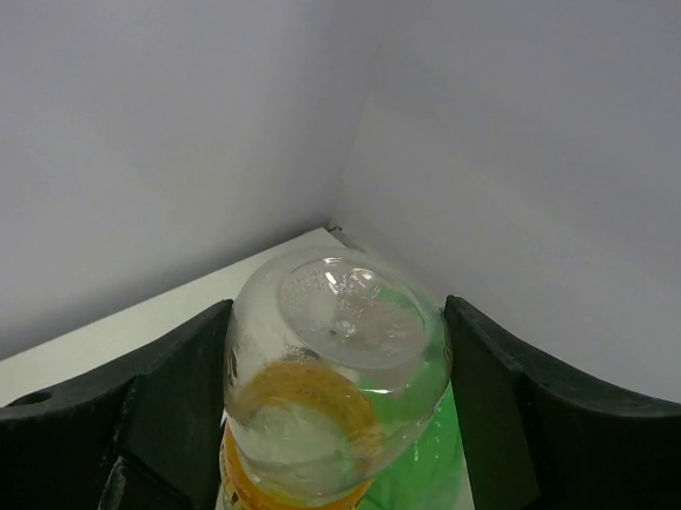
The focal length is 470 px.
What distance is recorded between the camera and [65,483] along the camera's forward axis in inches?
2.46

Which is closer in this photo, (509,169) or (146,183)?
(146,183)

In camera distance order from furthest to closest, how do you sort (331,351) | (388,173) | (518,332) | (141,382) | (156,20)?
(388,173)
(518,332)
(156,20)
(331,351)
(141,382)

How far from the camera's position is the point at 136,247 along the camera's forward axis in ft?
1.699

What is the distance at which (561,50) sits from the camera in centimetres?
46.7

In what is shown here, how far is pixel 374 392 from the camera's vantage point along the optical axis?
114 mm

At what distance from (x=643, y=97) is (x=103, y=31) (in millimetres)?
483

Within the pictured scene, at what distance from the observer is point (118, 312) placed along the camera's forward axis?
530 millimetres

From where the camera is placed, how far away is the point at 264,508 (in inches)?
5.56

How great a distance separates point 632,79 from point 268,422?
0.486 meters

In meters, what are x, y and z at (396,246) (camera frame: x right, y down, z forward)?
(0.086, -0.013, 0.709)

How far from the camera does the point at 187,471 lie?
10.4 cm

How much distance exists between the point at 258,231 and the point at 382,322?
550 mm

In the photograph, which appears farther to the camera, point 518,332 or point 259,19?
point 518,332

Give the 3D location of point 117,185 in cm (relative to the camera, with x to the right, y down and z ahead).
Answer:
(-21.6, -6.7, 45.5)

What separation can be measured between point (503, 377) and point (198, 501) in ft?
0.253

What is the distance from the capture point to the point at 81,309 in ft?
1.690

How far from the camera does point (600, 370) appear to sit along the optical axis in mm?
554

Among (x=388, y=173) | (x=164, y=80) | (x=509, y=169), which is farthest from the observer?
(x=388, y=173)

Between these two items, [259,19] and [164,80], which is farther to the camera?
[259,19]

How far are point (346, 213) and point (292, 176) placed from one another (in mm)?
142

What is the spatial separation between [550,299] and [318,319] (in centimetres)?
51.8

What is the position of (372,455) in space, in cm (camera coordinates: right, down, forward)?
(0.8, 5.1, 11.8)
